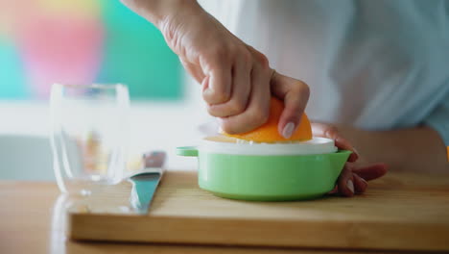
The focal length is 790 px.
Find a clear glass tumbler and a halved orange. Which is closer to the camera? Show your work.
Clear glass tumbler: at (88, 135), depth ≈ 80.8 cm
Halved orange: at (271, 128), depth ≈ 70.9 cm
Depths: 70.9 < 80.8
Closer to the camera: halved orange
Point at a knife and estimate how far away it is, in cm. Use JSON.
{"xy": [147, 181], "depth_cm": 78.6}
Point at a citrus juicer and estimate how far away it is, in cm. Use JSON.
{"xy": [267, 168], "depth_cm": 68.6}
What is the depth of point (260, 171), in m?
0.687
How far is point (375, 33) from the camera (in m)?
0.993
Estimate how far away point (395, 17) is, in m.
0.990
